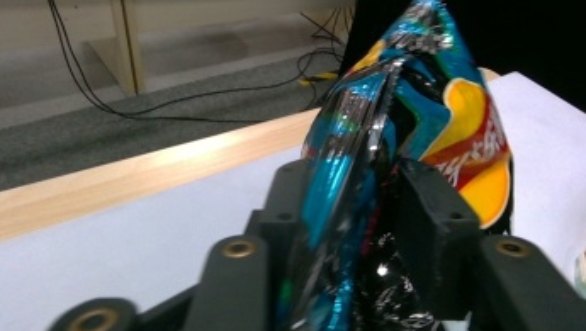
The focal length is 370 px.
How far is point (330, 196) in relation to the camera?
82 millimetres

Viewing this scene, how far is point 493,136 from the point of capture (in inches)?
4.62

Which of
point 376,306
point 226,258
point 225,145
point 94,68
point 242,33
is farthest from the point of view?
point 242,33

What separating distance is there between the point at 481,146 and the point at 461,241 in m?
0.058

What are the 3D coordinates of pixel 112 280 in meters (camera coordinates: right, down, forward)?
(-0.114, 0.074, 0.242)

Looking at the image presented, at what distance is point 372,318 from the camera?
9.5cm

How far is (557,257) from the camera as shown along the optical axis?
310 millimetres

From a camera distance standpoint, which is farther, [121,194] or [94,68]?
[94,68]

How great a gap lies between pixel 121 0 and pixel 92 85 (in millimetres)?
380

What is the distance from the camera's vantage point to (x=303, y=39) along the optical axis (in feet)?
6.483

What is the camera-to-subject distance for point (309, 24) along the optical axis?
6.885 ft

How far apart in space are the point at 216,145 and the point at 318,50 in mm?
1683

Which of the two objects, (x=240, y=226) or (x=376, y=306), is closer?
(x=376, y=306)

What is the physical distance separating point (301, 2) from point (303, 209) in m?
1.737

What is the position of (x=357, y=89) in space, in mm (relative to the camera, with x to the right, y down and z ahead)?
(17, -20, 93)

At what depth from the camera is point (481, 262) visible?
0.217 ft

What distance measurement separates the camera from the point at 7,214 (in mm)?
277

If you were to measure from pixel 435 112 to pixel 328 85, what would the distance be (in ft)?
5.353

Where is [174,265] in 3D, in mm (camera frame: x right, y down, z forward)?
(-80, 68, 256)

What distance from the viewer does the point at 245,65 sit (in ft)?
5.575

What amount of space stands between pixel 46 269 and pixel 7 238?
1.75 inches

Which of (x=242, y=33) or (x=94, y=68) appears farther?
(x=242, y=33)

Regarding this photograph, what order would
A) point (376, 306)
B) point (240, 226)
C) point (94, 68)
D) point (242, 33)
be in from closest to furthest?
1. point (376, 306)
2. point (240, 226)
3. point (94, 68)
4. point (242, 33)
